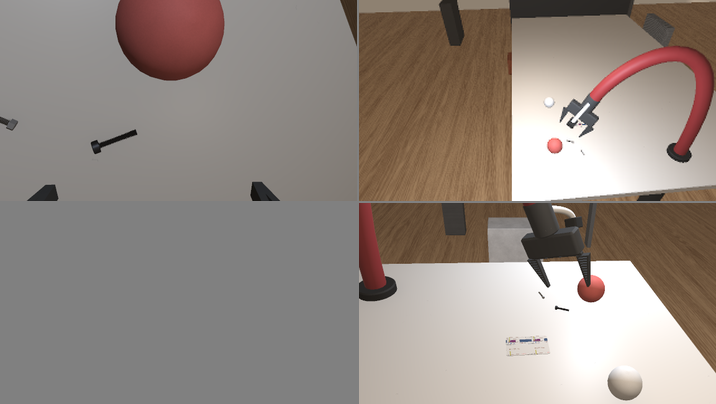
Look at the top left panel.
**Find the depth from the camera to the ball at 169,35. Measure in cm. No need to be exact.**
12

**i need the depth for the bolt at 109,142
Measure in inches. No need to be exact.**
7

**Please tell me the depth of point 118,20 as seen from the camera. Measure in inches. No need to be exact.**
5

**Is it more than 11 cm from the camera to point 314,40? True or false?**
True.

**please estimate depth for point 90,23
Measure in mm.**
159

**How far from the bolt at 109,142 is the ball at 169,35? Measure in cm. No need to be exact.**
10

